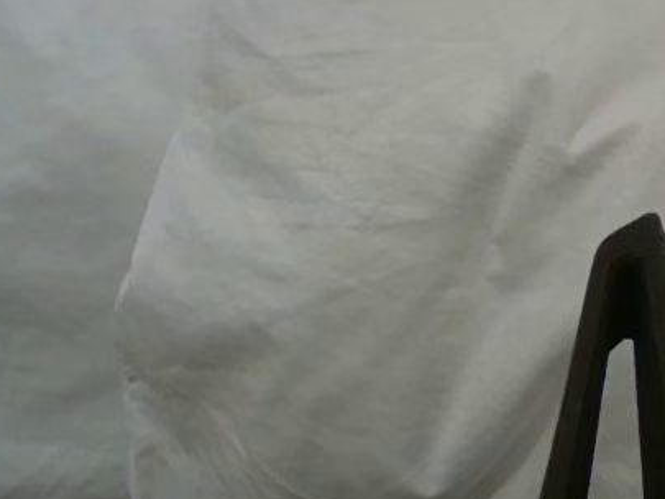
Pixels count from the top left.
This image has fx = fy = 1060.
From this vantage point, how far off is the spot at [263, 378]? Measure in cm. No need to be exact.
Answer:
Approximately 47 cm.
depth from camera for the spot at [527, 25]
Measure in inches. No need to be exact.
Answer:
Its depth is about 17 in.
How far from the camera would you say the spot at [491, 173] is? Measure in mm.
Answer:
It's roughly 430 mm from the lens.
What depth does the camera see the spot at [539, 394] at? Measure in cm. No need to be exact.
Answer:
It's roughly 43 cm from the lens.
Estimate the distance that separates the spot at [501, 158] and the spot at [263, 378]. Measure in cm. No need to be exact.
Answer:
About 14 cm apart.
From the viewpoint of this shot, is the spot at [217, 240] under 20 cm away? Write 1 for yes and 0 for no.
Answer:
0
